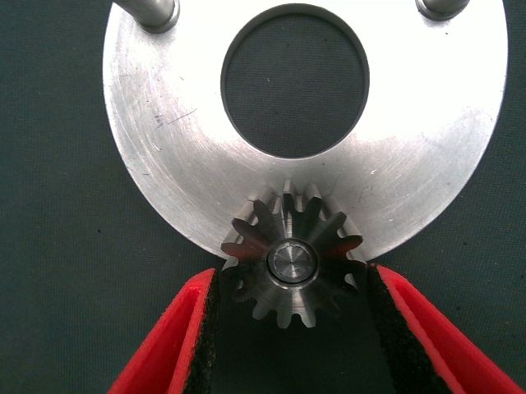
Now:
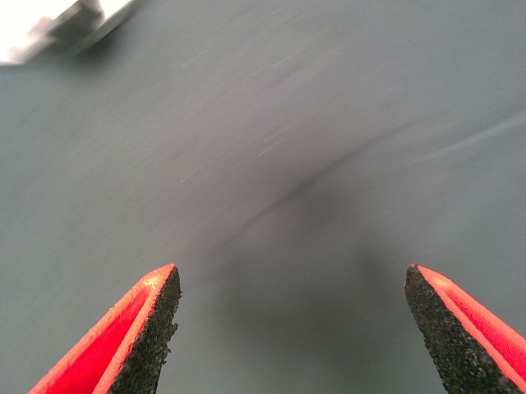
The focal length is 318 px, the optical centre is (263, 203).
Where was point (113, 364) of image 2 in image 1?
on the gripper
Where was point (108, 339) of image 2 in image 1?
on the gripper
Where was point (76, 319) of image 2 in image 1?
out of view
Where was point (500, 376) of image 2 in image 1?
on the gripper
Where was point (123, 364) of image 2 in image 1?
on the gripper
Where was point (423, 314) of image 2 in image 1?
on the gripper
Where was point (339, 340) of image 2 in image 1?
out of view
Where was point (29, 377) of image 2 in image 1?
out of view
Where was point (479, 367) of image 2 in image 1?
on the gripper
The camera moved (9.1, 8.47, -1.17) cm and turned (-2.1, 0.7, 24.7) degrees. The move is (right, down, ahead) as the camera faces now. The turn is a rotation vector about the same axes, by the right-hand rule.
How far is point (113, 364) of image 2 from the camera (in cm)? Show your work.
Match in image 1: it moves with the camera, so can't triangulate
Estimated depth ≈ 6.1 cm
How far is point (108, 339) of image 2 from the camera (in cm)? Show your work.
Match in image 1: it moves with the camera, so can't triangulate
Estimated depth ≈ 6.8 cm
